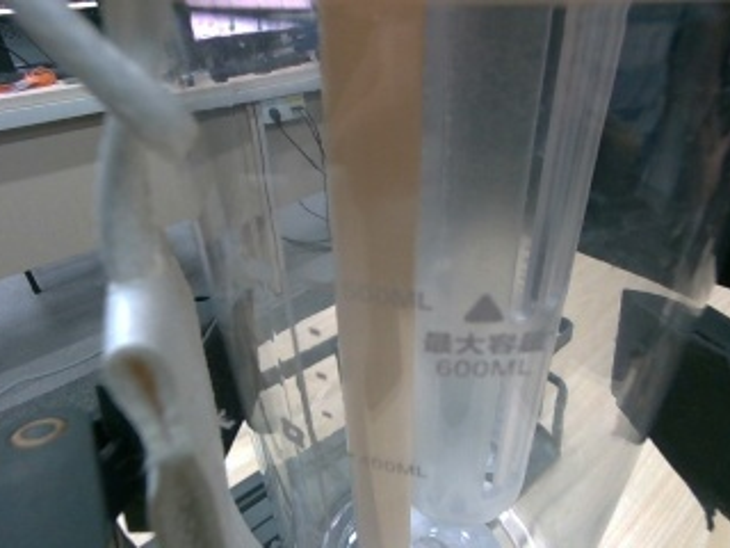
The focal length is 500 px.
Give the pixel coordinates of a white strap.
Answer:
(140, 343)

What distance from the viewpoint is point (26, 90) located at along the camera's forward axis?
1.27 meters

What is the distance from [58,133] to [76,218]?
0.24 m

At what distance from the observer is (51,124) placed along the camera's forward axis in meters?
1.28

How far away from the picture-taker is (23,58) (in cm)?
159.6

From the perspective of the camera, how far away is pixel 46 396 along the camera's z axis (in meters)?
1.43

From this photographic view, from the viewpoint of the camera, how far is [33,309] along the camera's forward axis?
184.4 centimetres

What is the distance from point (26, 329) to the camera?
5.677ft

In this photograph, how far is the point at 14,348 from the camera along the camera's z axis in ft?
5.38

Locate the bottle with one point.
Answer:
[482,284]

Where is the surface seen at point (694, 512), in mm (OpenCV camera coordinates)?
(184, 133, 263)

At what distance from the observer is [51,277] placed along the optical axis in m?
2.04

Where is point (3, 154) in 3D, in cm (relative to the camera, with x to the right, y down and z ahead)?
(-88.4, -29.4, 125.2)
